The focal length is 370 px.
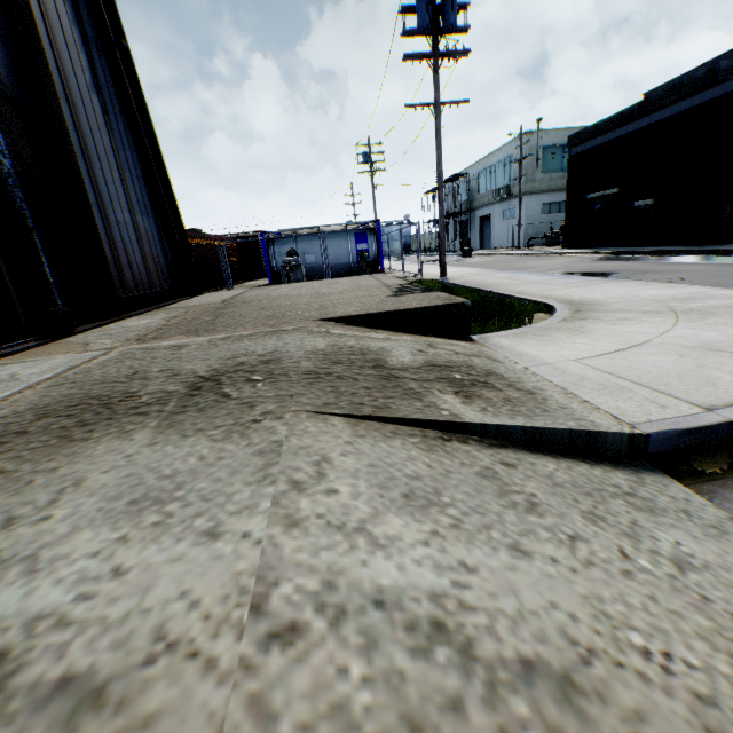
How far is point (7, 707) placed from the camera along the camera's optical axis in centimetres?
73

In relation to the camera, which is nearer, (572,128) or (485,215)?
(572,128)

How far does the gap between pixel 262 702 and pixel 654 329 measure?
552cm

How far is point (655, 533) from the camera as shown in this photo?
5.20 ft

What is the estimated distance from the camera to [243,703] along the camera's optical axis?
2.29 feet

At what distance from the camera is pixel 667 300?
20.0 ft

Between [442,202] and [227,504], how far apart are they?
48.2ft

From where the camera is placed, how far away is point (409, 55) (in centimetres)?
1238

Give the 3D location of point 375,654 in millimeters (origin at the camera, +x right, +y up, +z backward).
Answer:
(20, -660, -839)

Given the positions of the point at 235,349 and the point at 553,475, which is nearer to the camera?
the point at 553,475

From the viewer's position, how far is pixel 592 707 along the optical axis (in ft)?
2.72

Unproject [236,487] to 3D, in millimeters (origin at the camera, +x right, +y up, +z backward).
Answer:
(-486, -451, -1369)

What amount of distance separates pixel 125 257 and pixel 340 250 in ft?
47.5

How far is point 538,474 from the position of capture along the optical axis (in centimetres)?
189

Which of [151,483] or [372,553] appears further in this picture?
[151,483]

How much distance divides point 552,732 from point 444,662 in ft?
0.77

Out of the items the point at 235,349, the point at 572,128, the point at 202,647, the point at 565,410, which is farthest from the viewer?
the point at 572,128

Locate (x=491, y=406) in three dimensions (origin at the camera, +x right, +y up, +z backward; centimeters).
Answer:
(85, -27, -248)

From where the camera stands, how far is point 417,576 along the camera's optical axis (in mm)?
1083

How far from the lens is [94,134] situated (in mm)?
7625

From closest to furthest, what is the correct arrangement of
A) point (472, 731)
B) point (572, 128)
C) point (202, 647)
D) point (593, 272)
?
point (472, 731), point (202, 647), point (593, 272), point (572, 128)

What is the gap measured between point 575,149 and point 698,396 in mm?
25371

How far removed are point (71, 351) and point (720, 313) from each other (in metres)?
8.45
